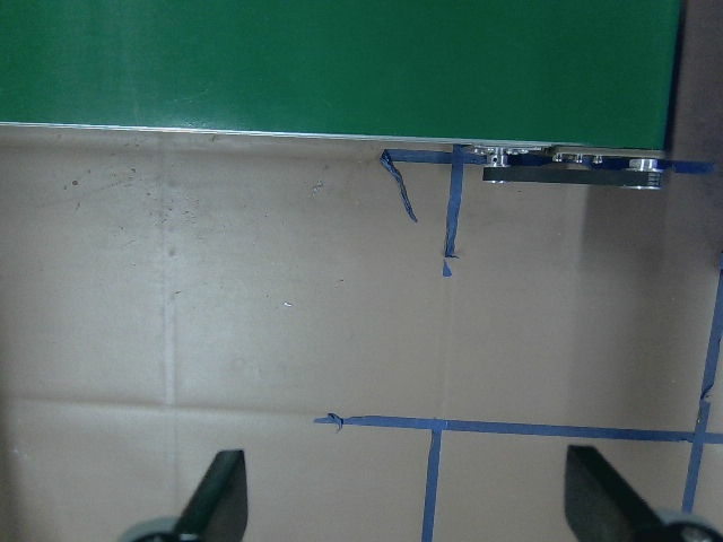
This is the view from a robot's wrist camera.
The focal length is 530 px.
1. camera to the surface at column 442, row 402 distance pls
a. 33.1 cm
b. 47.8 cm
b
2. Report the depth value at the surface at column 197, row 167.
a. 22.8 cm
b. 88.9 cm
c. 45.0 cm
c
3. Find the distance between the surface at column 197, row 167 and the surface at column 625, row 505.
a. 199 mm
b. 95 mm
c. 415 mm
c
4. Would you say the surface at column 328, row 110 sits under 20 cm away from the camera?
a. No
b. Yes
a
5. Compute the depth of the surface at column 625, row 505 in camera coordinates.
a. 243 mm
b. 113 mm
b
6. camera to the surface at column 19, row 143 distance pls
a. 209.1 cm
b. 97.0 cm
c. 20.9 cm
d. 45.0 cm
d
